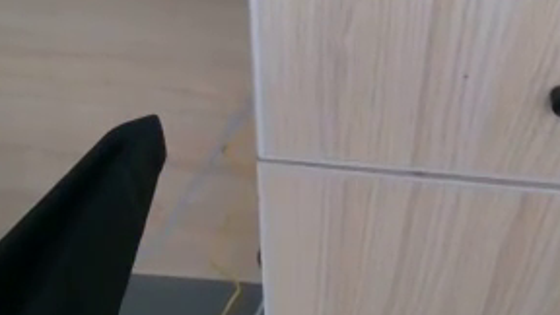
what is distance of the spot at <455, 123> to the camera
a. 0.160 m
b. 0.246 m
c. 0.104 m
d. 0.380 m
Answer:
d
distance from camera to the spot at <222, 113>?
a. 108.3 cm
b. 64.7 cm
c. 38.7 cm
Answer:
a
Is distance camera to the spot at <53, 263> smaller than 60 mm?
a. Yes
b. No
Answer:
b
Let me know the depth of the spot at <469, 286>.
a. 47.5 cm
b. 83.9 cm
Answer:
a
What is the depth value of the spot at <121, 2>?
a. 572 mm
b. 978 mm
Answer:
b
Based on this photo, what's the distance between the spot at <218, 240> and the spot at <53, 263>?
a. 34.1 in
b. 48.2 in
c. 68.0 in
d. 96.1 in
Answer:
b
